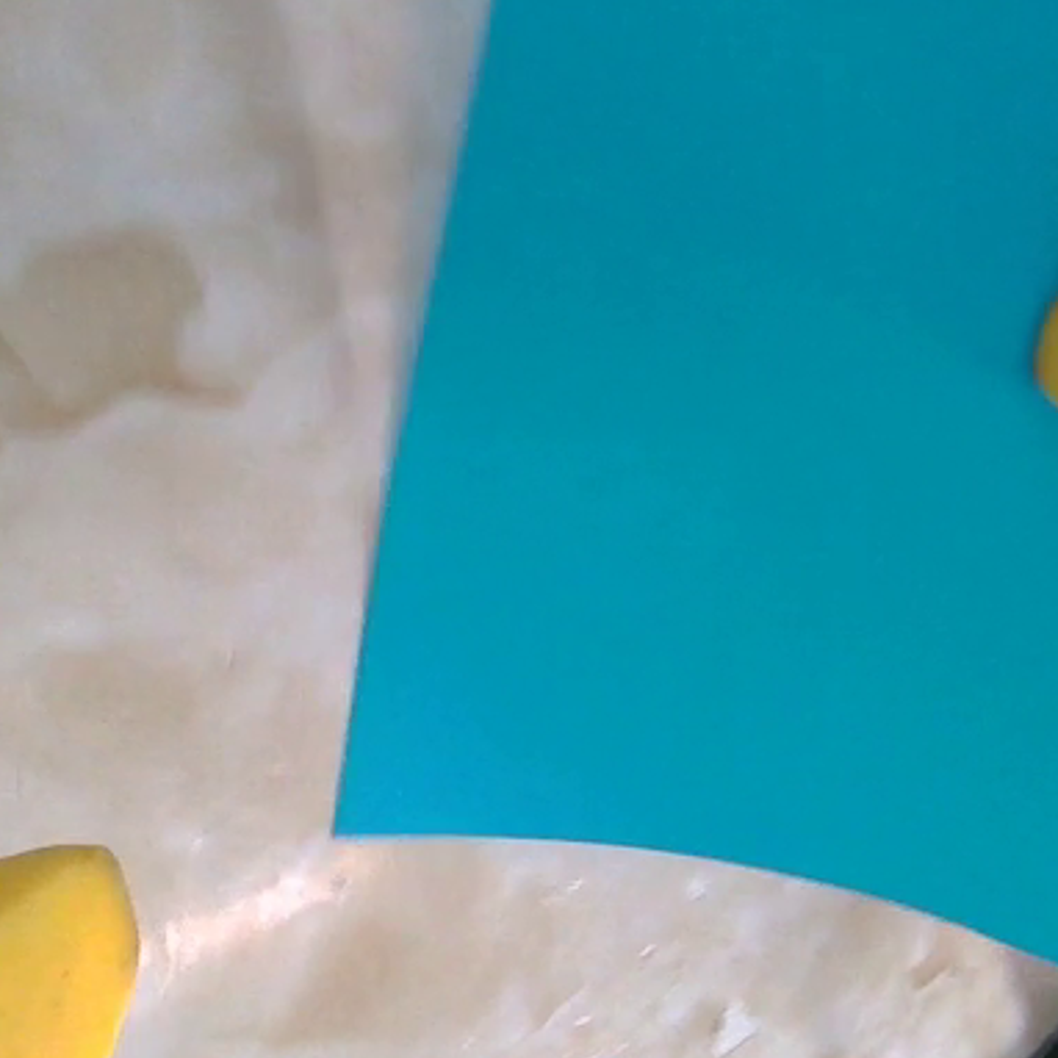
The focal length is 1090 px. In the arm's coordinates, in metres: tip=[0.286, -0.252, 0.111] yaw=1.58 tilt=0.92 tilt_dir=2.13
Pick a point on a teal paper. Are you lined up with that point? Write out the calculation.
Teal paper: pixel (760, 577)
Spot straight below the gripper: (139, 733)
Offset right in the image ≈ 0.092 m
Offset up in the image ≈ 0.020 m
Image right, in the arm's axes = (cos(yaw), sin(yaw)) = (cos(1.58), sin(1.58)) = (-0.009, 1.000)
Image up, in the arm's axes = (-sin(yaw), cos(yaw)) = (-1.000, -0.009)
Move = offset right × image right + offset up × image up = 0.092 × (-0.009, 1.000) + 0.020 × (-1.000, -0.009) = (-0.021, 0.092) m
New position = tip + move = (0.286, -0.252) + (-0.021, 0.092) = (0.265, -0.160) m
Distance to move = √((-0.021)² + 0.092²) = 0.094 m
Lined up (within 0.02 m)? 0.094 ≥ 0.02, so no
